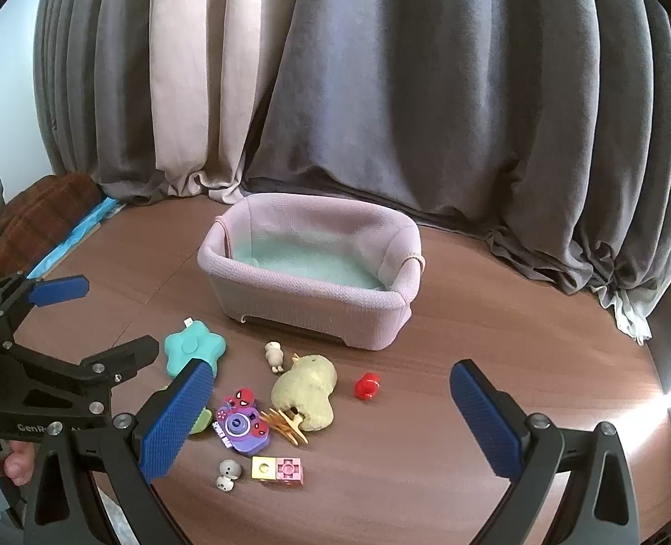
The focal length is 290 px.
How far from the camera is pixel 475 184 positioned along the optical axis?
0.437m

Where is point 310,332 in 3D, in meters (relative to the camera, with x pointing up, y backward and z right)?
(-0.072, -0.334, -0.030)

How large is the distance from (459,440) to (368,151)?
18.98 inches

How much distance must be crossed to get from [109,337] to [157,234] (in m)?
0.260

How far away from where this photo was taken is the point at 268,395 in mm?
269

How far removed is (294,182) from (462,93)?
0.374 metres

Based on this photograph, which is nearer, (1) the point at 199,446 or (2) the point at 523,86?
(1) the point at 199,446

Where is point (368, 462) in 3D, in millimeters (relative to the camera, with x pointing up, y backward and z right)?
(-176, -220, 31)

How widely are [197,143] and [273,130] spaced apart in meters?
0.173

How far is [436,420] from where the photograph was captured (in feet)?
0.829

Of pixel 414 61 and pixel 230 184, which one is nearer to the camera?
pixel 414 61

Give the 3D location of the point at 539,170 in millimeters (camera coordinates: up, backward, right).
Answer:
(167, -354, 333)

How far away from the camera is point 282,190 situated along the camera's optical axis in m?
0.579

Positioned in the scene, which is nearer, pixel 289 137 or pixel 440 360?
pixel 440 360

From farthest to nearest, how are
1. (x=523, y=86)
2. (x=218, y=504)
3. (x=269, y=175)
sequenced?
(x=269, y=175)
(x=523, y=86)
(x=218, y=504)

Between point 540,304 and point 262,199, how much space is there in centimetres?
46.8

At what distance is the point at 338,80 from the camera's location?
385 mm

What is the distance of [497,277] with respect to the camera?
434 mm

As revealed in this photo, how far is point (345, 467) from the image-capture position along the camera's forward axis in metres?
0.216

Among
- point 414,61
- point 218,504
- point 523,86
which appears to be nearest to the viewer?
point 218,504

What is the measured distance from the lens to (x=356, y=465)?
0.716 feet

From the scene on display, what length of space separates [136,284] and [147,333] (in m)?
0.121

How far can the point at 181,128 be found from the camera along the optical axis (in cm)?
43.6
